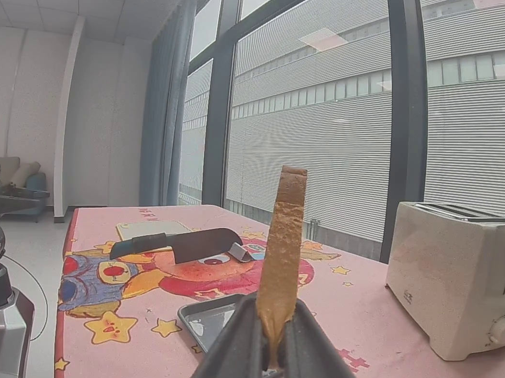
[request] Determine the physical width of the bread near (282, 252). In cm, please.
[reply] About 1.2 centimetres across.
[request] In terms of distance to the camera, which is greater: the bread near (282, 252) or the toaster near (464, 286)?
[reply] The farther one is the toaster.
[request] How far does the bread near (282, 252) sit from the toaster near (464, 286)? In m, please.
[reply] My estimate is 0.249 metres.
